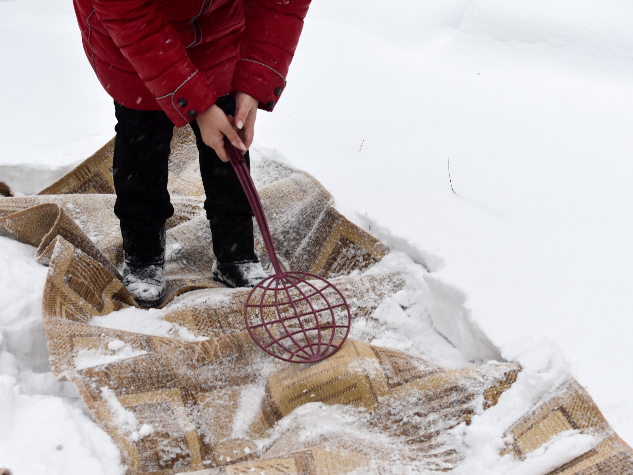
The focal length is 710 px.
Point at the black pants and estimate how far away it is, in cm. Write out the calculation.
Location: (154, 180)
Edges: (114, 105), (255, 258)
Span in pixels = √((255 − 114)² + (258 − 105)²) = 208 px
Real span ≈ 64.2 cm
Depth = focal length × real span ÷ span in pixels = 710 × 64.2 ÷ 208 = 219.1 cm
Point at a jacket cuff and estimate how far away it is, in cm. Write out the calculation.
Location: (188, 100)
Edges: (167, 115), (209, 83)
Span in pixels = √((209 − 167)² + (115 − 83)²) = 53 px
Real span ≈ 13.2 cm
Depth = focal length × real span ÷ span in pixels = 710 × 13.2 ÷ 53 = 176.8 cm
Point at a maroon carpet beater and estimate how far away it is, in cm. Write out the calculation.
Location: (290, 298)
Edges: (224, 138), (318, 360)
Span in pixels = √((318 − 224)² + (360 − 138)²) = 241 px
Real span ≈ 68.3 cm
Depth = focal length × real span ÷ span in pixels = 710 × 68.3 ÷ 241 = 201.2 cm
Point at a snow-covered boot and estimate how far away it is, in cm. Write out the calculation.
Location: (144, 264)
Edges: (139, 226), (147, 307)
Span in pixels = √((147 − 139)² + (307 − 226)²) = 81 px
Real span ≈ 25.6 cm
Depth = focal length × real span ÷ span in pixels = 710 × 25.6 ÷ 81 = 224.4 cm
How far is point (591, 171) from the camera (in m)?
2.423
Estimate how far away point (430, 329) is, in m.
2.097
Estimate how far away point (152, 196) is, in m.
2.190
